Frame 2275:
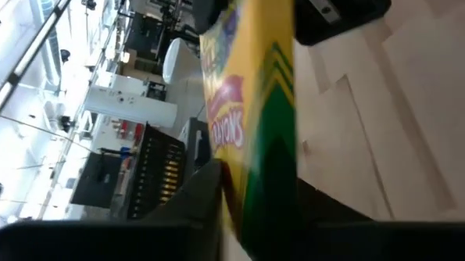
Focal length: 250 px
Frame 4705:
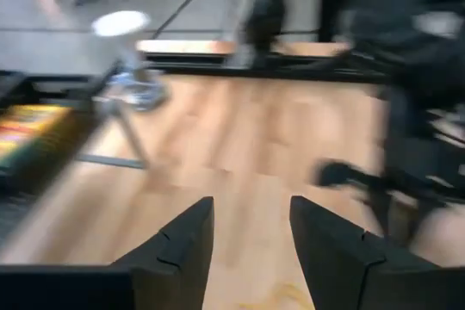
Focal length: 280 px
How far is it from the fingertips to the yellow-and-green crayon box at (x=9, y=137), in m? 0.309 m
